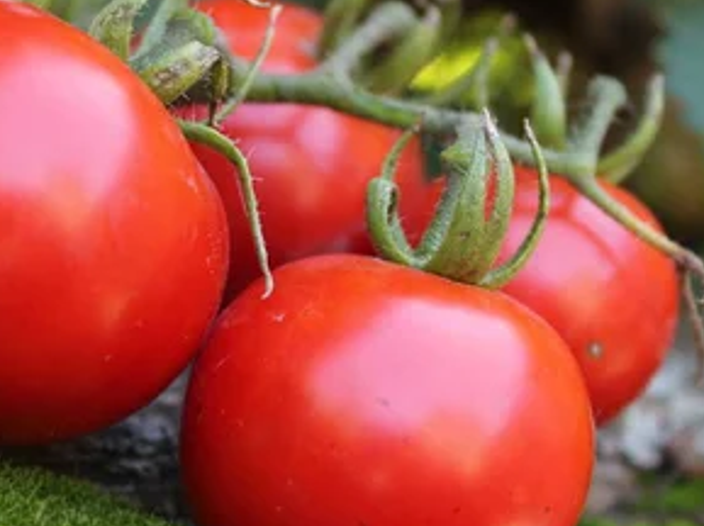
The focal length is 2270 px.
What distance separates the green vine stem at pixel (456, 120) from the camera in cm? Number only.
33
